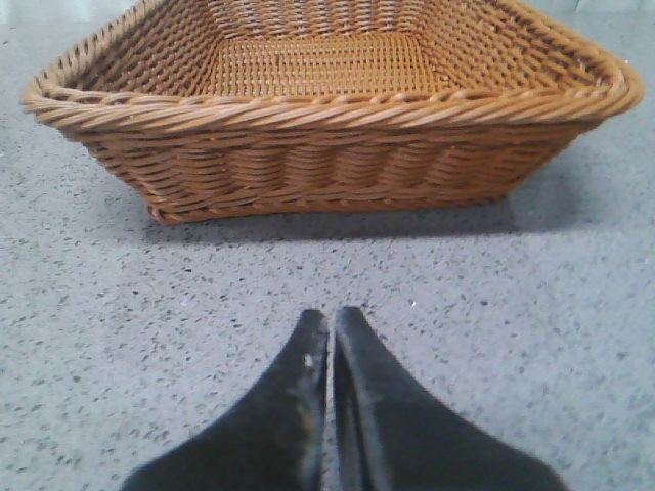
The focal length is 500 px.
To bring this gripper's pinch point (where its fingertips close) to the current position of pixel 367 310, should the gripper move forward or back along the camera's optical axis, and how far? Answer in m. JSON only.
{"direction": "forward", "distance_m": 0.073}

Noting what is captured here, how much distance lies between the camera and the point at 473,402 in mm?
157

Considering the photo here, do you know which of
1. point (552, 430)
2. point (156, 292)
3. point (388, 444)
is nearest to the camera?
point (388, 444)

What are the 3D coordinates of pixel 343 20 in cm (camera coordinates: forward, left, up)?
(44.2, -1.3, 17.8)

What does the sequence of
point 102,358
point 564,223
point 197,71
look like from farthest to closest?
point 197,71 → point 564,223 → point 102,358

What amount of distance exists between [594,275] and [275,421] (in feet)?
0.588

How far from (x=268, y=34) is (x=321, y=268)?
30.1 centimetres

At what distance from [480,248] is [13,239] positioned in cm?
20.5

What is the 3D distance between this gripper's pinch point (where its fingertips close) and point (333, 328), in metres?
0.045

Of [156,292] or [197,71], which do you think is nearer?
[156,292]

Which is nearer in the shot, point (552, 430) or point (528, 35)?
point (552, 430)

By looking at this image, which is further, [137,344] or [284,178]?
[284,178]

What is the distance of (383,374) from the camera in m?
0.082

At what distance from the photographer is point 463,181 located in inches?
8.72

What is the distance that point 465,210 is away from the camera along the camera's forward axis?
9.53 inches

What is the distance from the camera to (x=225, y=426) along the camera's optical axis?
0.212ft

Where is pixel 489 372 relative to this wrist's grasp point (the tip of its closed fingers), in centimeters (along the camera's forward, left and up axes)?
(5.0, -5.3, -1.5)

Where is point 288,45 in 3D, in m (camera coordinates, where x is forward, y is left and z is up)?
(0.426, 0.034, 0.151)

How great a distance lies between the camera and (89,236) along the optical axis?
22.7 centimetres

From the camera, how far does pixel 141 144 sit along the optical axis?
0.594 feet

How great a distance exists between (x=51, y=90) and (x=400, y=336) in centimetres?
15.3

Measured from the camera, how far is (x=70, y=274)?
0.206m

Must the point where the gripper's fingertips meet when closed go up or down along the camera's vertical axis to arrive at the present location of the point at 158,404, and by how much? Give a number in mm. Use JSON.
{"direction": "down", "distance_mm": 22}

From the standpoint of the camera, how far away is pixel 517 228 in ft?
0.758

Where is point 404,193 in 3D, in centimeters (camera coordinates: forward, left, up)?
(22.6, -3.4, 1.4)

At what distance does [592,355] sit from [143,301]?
161mm
